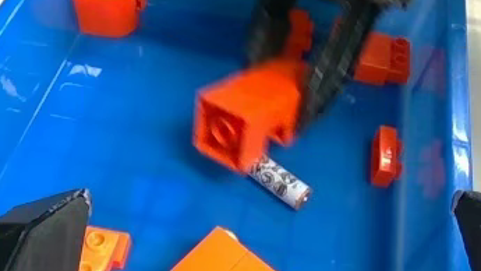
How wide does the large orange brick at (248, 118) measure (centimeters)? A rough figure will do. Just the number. 5
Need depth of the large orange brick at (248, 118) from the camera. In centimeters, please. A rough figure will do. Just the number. 24
